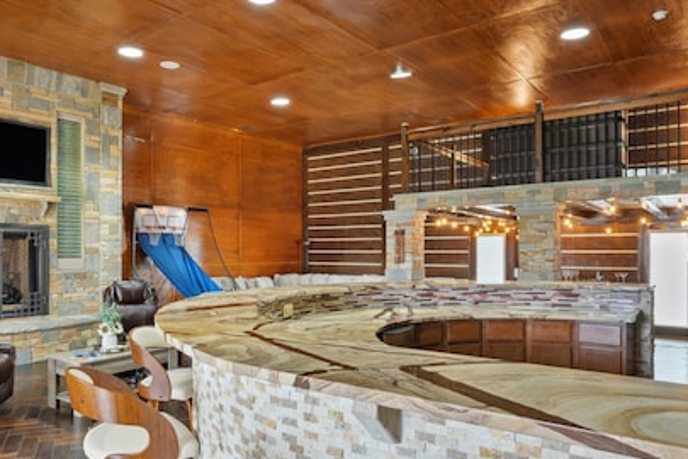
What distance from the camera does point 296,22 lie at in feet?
17.3

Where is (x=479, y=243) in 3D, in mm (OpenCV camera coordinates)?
(2496, 269, 10504)

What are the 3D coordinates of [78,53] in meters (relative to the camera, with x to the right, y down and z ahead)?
(-3.04, -2.01, 5.96)

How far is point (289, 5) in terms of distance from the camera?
16.0 feet

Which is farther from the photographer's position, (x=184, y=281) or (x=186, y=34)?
(x=184, y=281)

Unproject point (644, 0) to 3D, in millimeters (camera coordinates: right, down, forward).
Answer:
(2591, -1991, 5039)

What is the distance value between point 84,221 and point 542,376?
674 cm

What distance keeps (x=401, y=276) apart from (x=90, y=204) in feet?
14.5

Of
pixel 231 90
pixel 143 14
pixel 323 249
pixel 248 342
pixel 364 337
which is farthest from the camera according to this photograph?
pixel 323 249

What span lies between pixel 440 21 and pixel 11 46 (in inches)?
181

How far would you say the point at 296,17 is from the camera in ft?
16.9

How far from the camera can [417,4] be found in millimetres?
4937

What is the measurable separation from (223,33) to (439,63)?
2.61 metres

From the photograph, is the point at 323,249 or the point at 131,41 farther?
the point at 323,249

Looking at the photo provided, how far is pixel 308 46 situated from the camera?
5905mm

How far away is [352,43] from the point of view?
586 cm

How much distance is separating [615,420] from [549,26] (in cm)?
514

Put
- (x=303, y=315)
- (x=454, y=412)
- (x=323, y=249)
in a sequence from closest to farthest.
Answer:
(x=454, y=412) < (x=303, y=315) < (x=323, y=249)

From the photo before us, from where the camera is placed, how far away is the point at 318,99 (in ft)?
26.4

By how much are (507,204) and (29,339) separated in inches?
242

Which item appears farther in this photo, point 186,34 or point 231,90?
point 231,90

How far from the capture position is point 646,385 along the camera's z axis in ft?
5.05

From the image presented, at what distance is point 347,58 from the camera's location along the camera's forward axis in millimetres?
6334
